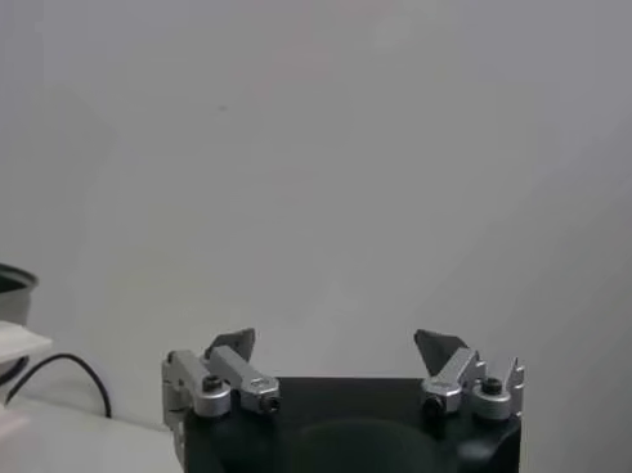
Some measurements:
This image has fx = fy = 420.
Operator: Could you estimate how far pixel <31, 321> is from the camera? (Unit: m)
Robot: roughly 0.631 m
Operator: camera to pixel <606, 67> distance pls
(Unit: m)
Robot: roughly 0.466 m
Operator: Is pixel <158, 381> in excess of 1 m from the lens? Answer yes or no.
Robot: no
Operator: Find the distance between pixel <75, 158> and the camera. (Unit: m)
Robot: roughly 0.636 m
